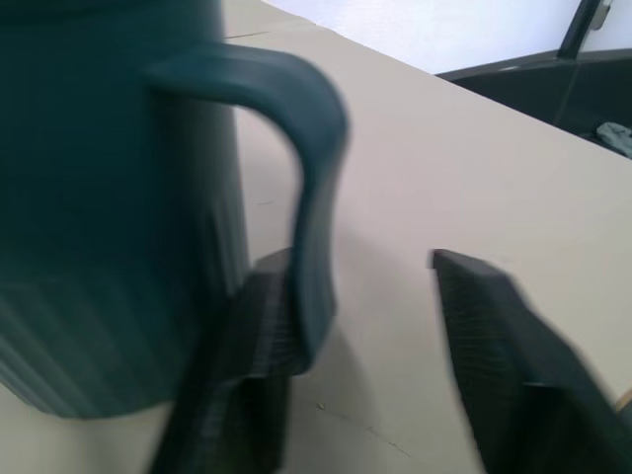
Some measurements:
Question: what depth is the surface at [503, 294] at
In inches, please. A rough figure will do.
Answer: 3 inches

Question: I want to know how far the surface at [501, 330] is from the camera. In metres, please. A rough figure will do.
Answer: 0.07 metres

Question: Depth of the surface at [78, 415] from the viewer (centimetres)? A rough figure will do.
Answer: 10 centimetres

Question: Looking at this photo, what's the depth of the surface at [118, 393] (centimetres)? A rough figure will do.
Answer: 10 centimetres

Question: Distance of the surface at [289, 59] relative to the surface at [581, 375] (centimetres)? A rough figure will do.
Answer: 7 centimetres

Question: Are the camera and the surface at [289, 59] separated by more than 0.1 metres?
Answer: Nope

